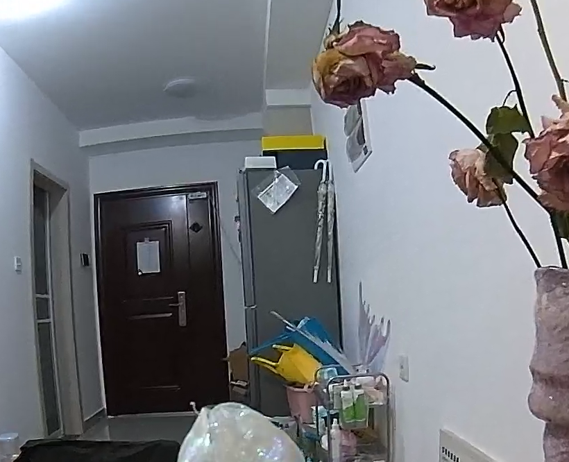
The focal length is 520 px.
The camera sees point [531, 57] at a depth of 85 cm.
Measured from the camera, the closer of point [356, 176] and point [552, 20] is point [552, 20].
When point [379, 265] and point [34, 146] are compared by camera distance, the farther is point [34, 146].
In this photo, of point [360, 395] and point [264, 329], the more distant one is point [264, 329].
The segment joining point [552, 20] and point [531, 57] has a length of 10 cm.
distance from point [360, 395] to point [379, 265] is roughly 55 cm
